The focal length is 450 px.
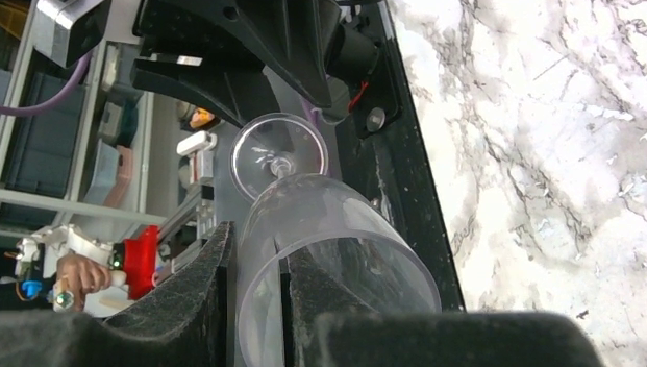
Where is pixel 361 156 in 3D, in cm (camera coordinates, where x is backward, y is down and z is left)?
(-56.4, -3.3, -4.5)

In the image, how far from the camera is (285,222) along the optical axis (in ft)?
0.46

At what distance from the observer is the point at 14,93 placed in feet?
6.22

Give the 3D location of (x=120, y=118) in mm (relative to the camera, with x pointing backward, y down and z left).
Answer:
(-2251, -338, 1057)

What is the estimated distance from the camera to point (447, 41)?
0.49m

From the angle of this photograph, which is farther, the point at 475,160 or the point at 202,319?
the point at 475,160

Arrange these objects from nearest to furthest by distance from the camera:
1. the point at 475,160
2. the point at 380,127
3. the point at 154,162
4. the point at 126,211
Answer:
the point at 475,160
the point at 380,127
the point at 126,211
the point at 154,162

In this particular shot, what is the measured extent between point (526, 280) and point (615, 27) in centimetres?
20.5

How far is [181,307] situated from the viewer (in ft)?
0.25

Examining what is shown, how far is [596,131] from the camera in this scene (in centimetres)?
35.6

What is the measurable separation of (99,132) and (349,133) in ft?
6.42

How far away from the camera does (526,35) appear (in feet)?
1.37

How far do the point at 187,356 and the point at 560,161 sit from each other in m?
0.38

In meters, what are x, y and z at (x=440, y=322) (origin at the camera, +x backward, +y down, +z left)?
(-0.034, 0.010, -0.008)

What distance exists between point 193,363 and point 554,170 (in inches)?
14.74

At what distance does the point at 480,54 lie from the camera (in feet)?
1.49

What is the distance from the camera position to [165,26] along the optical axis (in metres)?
0.28

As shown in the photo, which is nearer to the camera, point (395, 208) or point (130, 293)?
point (395, 208)

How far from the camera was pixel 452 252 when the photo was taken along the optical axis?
0.44 meters

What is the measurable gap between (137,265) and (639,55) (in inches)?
39.32

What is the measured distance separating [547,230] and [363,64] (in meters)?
0.29

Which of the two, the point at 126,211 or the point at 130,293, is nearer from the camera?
the point at 130,293

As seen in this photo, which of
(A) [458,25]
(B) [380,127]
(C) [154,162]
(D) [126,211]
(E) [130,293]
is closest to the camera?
(A) [458,25]
